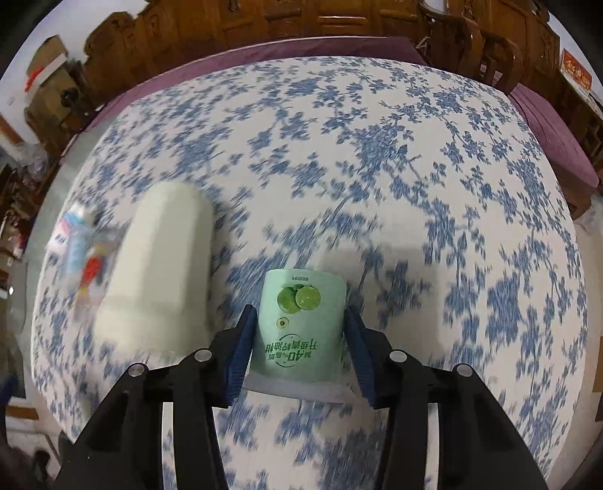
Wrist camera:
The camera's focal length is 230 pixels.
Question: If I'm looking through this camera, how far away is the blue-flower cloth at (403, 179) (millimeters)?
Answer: 203

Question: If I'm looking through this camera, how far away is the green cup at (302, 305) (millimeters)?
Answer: 102

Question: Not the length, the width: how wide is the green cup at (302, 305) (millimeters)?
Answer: 40

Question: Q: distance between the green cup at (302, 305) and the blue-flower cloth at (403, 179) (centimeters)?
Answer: 17.1

